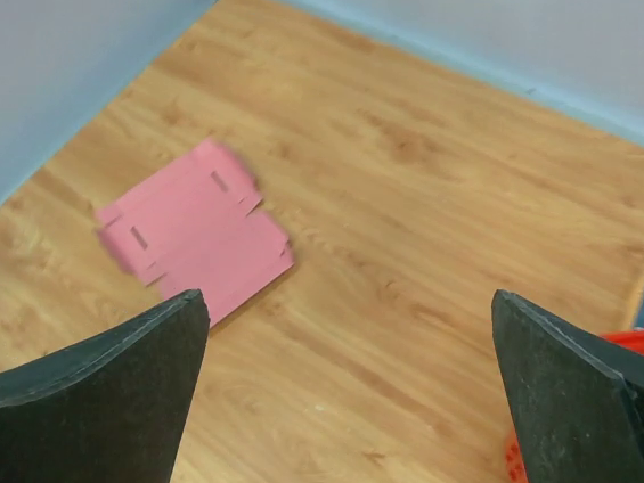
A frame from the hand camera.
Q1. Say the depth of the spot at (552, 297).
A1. 0.531 m

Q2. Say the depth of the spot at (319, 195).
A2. 0.632 m

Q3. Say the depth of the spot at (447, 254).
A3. 0.572 m

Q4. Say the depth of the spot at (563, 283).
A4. 0.538 m

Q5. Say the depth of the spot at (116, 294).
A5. 0.603 m

